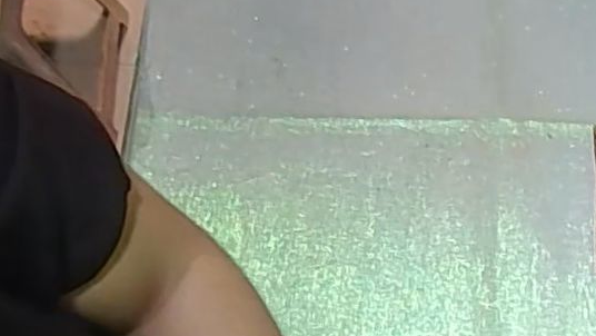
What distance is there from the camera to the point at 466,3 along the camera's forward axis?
0.651 m

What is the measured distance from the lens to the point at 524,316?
541 millimetres

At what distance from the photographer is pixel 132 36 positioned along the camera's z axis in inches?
60.48

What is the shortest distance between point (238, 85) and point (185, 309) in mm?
320

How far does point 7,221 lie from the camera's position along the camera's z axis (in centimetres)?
26.9

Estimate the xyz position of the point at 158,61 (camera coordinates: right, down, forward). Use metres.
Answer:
(-0.120, -0.094, 0.647)

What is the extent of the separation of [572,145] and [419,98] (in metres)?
0.144

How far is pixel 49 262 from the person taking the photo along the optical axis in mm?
288

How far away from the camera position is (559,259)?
54.9 cm

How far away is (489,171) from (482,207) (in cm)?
3.4

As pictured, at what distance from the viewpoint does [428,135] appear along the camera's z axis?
0.600 meters

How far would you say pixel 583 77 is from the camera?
0.604 metres

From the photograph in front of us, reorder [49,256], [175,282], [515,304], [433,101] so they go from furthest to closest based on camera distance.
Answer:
[433,101]
[515,304]
[175,282]
[49,256]

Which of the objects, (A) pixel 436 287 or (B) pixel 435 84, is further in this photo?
(B) pixel 435 84

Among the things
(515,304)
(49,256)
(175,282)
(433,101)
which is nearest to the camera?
(49,256)

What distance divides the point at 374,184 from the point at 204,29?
21.5 centimetres

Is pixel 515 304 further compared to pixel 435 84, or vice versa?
pixel 435 84

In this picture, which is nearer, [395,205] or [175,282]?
[175,282]

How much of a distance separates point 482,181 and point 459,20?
0.543 feet

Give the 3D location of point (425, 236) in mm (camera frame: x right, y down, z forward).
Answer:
(109, 58, 572)

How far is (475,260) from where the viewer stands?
0.561m

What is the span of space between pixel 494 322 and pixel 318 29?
31.6 centimetres

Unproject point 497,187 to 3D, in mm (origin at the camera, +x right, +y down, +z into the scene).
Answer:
(175, 17, 579)
